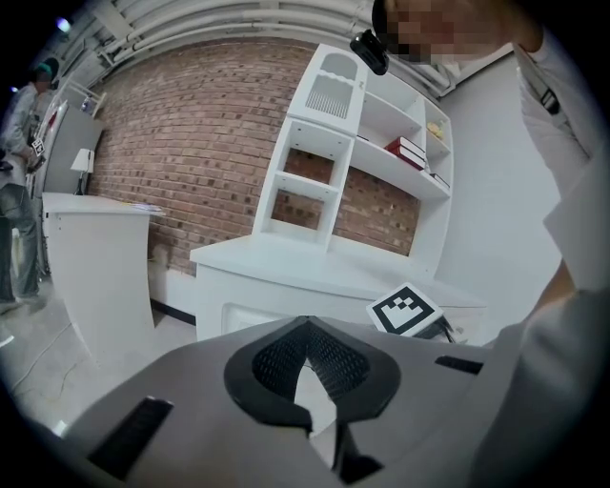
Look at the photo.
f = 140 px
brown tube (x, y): No brown tube visible.
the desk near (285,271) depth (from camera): 21 cm.
